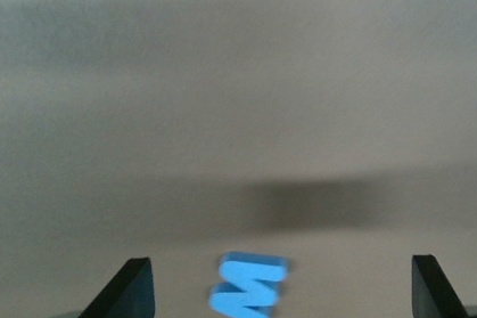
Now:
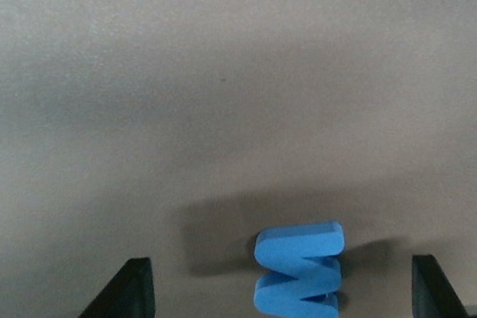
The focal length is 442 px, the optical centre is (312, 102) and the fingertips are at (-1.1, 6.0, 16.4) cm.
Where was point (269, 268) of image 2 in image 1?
[227, 281]
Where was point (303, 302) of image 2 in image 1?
[245, 308]
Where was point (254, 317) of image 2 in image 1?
[205, 310]
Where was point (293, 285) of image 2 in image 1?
[240, 295]
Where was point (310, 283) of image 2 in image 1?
[253, 296]
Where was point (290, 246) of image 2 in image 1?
[246, 269]
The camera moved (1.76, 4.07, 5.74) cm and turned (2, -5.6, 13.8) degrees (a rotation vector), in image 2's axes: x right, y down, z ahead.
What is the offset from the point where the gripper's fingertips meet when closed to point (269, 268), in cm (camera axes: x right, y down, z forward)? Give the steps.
In image 1: (227, 281)
Lens distortion: small
With the camera's turn undone = (227, 281) rotated by (-2, 5.6, -13.8) degrees = (317, 307)
Shift in x = 317 - 269 = 48 px
Pixels from centre = 317 - 312 = 5 px
Depth = (focal length × move right - pixels from centre × move ahead) / shift = (442 × 1.76 - 5 × 5.74) / 48 = (777.92 - 28.7) / 48 = 749.22 / 48 = 15.6 cm
Right of the camera = (x - centre x) × depth / focal length = (269 - 312) × 15.6 / 442 = -1.5 cm
Down from the camera = (y - centre y) × depth / focal length = (268 - 102) × 15.6 / 442 = 5.9 cm
From the fingertips = (right, down, depth) - fingertips = (-1.5, 5.9, 15.6) - (-1.1, 6.0, 16.4) = (-0.4, -0.1, -0.8) cm
Between the fingers? yes
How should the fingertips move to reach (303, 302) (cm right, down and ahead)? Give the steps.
In image 1: (245, 308)
Lens distortion: small
With the camera's turn undone = (245, 308) rotated by (-2, 5.6, -13.8) degrees = (341, 331)
Shift in x = 341 - 303 = 38 px
Pixels from centre = 341 - 312 = 29 px
Depth = (focal length × move right - pixels from centre × move ahead) / shift = (442 × 1.76 - 29 × 5.74) / 38 = (777.92 - 166.46) / 38 = 611.46 / 38 = 16.1 cm
Right of the camera = (x - centre x) × depth / focal length = (303 - 312) × 16.1 / 442 = -0.3 cm
Down from the camera = (y - centre y) × depth / focal length = (302 - 102) × 16.1 / 442 = 7.3 cm
From the fingertips = (right, down, depth) - fingertips = (-0.3, 7.3, 16.1) - (-1.1, 6.0, 16.4) = (0.8, 1.3, -0.3) cm
Between the fingers? maybe
